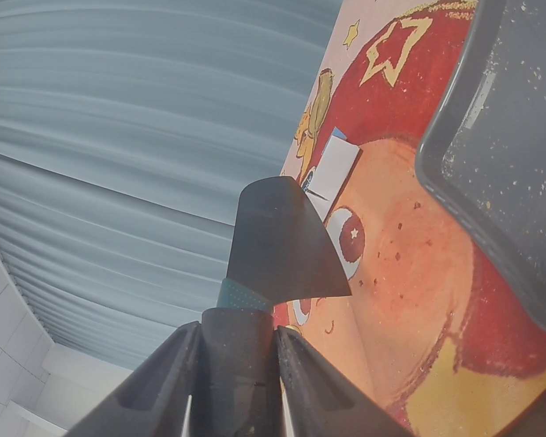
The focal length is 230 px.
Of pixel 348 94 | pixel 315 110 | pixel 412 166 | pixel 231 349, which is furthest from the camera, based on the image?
pixel 315 110

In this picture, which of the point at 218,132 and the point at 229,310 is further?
the point at 218,132

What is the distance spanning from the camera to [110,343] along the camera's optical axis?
6.423ft

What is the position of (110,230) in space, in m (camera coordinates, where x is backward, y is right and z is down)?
(-1.086, -0.907, 0.074)

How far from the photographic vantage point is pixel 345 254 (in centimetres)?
18.0

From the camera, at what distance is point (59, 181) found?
888mm

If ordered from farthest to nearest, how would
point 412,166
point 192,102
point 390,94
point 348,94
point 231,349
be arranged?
point 192,102, point 348,94, point 390,94, point 412,166, point 231,349

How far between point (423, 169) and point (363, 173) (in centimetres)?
7.9

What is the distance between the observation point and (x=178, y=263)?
126.7 cm

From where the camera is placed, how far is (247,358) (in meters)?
0.069

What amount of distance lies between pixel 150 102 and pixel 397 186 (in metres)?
0.943

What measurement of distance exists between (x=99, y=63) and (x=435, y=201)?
110.7 cm

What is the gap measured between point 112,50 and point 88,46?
12.1 cm

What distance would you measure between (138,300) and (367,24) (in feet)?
6.213

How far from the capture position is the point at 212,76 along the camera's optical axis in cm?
73.7

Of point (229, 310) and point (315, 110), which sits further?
point (315, 110)

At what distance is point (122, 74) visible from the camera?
2.241ft

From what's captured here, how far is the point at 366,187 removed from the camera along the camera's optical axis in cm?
17.4

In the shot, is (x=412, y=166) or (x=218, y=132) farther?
(x=218, y=132)

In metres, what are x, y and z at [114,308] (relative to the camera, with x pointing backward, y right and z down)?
(-1.551, -1.283, 0.764)

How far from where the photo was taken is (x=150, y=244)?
116.4cm

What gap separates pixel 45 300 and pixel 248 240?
2.823 m

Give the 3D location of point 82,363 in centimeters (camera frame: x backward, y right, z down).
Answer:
(-218.9, -256.1, 208.0)
